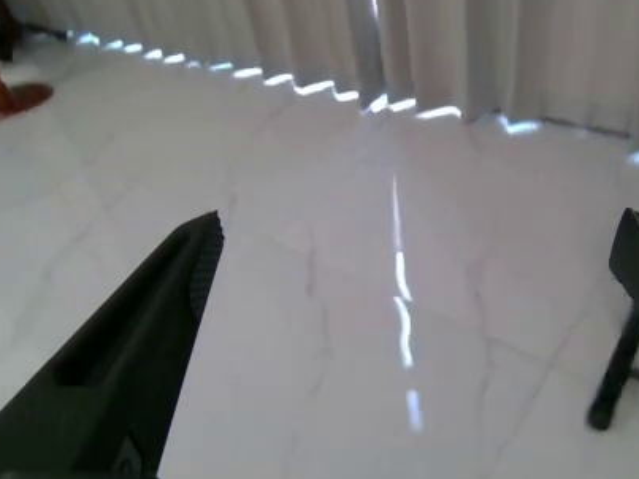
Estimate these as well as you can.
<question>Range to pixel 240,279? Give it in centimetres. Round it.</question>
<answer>131</answer>
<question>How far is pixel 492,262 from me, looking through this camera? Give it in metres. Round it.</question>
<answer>1.20</answer>
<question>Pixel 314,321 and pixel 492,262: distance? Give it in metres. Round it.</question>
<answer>0.44</answer>
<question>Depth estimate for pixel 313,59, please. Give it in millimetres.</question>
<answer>2041</answer>
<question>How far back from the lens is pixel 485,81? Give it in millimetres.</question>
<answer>1612</answer>
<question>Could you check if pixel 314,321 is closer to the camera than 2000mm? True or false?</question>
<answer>True.</answer>
